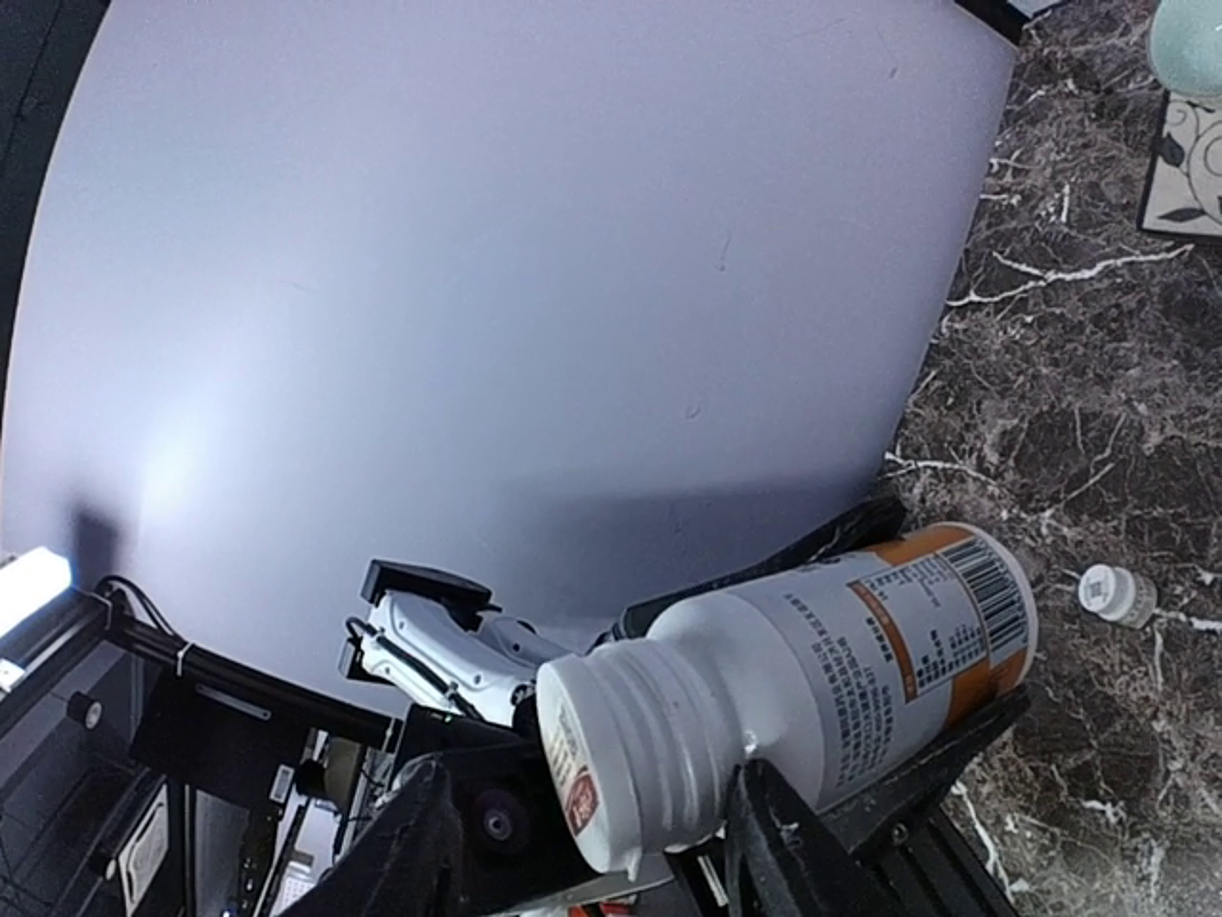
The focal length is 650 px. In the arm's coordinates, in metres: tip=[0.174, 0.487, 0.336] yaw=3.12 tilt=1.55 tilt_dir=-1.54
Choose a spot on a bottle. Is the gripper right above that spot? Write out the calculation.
Bottle: pixel (825, 669)
Where the gripper would land: (615, 795)
Gap right in the picture ~ 0.025 m
Gap up in the picture ~ 0.016 m
Picture right, in the arm's axes = (cos(yaw), sin(yaw)) = (cos(3.12), sin(3.12)) = (-1.000, 0.022)
Picture up, in the arm's axes = (-sin(yaw), cos(yaw)) = (-0.022, -1.000)
Move = gap right * picture right + gap up * picture up = 0.025 * (-1.000, 0.022) + 0.016 * (-0.022, -1.000) = (-0.025, -0.015) m
Goal = tip + move = (0.174, 0.487) + (-0.025, -0.015) = (0.149, 0.472) m
Distance to move = sqrt((-0.025)**2 + (-0.015)**2) = 0.029 m
Lined up (within 0.02 m)? 0.029 >= 0.02, so no
